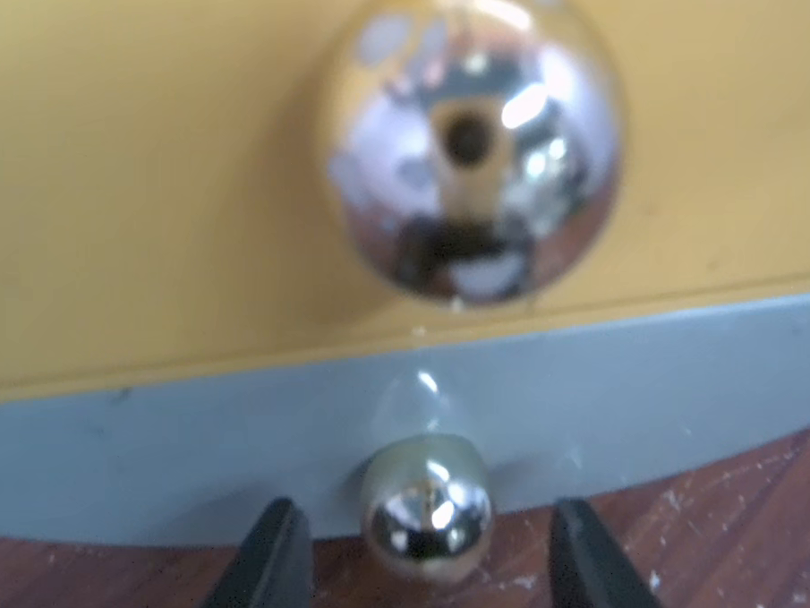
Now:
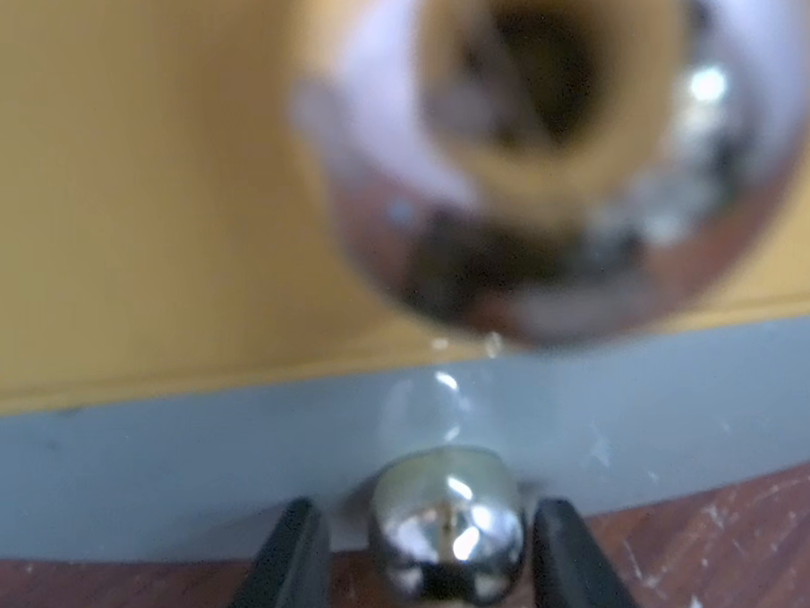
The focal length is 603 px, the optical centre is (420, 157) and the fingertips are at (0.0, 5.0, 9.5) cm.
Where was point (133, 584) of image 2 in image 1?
[147, 569]
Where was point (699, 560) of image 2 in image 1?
[658, 540]
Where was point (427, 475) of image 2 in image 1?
[410, 459]
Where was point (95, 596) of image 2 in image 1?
[112, 581]
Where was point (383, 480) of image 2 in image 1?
[373, 464]
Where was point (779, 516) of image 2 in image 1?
[729, 499]
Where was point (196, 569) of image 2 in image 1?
[204, 555]
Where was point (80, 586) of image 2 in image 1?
[97, 572]
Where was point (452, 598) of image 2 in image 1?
[430, 556]
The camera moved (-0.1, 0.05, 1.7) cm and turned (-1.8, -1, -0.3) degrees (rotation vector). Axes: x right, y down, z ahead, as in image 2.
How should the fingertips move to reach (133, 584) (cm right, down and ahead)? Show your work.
Match in image 1: (147, 569)
Lens distortion: small
With the camera's turn undone = (147, 569) rotated by (1.8, 1, 0.3) degrees = (163, 537)
Shift in y = 537 - 584 = -47 px
Pixels from centre = 537 - 157 = 380 px
Depth = (focal length × move down - pixels from centre × move ahead) / shift = (603 × 0.05 - 380 × 1.7) / (-47) = (30.15 - 646) / (-47) = -615.85 / (-47) = 13.1 cm
Right of the camera ≈ -6.2 cm
Down from the camera ≈ 8.7 cm
From the fingertips = (right, down, depth) - fingertips = (-6.2, 8.7, 13.1) - (0.0, 5.0, 9.5) = (-6.2, 3.7, 3.6) cm
Would the fingertips close on that exact spot? no
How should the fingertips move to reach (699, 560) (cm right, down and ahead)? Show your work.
Match in image 1: (658, 540)
Lens distortion: small
With the camera's turn undone = (658, 540) rotated by (1.8, 1, 0.3) degrees = (664, 518)
Shift in y = 518 - 560 = -42 px
Pixels from centre = 518 - 157 = 361 px
Depth = (focal length × move down - pixels from centre × move ahead) / shift = (603 × 0.05 - 361 × 1.7) / (-42) = (30.15 - 613.7) / (-42) = -583.55 / (-42) = 13.9 cm
Right of the camera ≈ 6.4 cm
Down from the camera ≈ 8.7 cm
From the fingertips = (right, down, depth) - fingertips = (6.4, 8.7, 13.9) - (0.0, 5.0, 9.5) = (6.4, 3.7, 4.4) cm
Would the fingertips close on that exact spot? no
